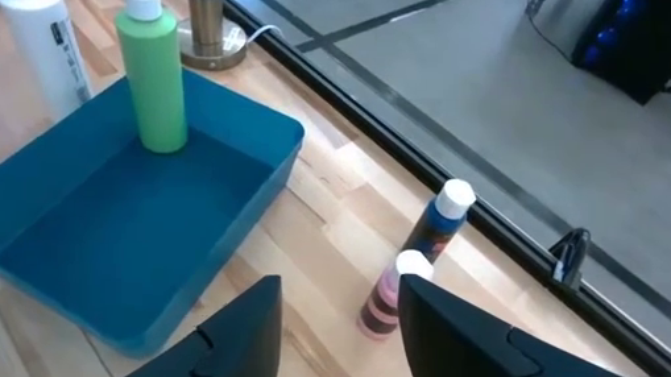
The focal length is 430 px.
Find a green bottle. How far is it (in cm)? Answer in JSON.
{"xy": [154, 87], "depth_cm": 38.9}
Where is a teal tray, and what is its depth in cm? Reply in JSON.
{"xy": [100, 240], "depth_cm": 38.4}
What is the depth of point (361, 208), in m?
0.450
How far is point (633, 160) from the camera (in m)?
1.963
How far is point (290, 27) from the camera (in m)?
2.166
